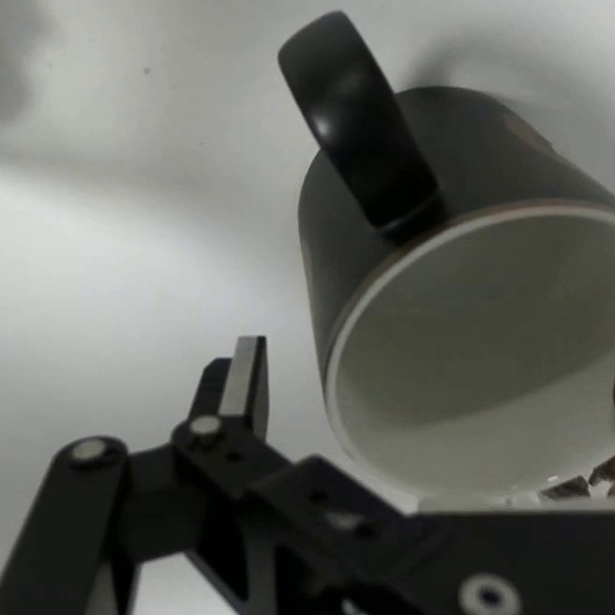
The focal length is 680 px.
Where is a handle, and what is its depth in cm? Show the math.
Location: (337, 82)
Opposite edges: (319, 143), (396, 102)
Span in the image = √((396 − 319)² + (143 − 102)²) = 87 px
True span ≈ 1.6 cm
Distance from the camera = focal length × true span ÷ span in the image = 680 × 1.6 ÷ 87 = 12.5 cm
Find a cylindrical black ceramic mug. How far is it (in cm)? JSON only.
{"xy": [487, 266], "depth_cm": 21.6}
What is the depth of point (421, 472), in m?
0.183
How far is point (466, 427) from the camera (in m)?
0.197
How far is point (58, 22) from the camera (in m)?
0.195
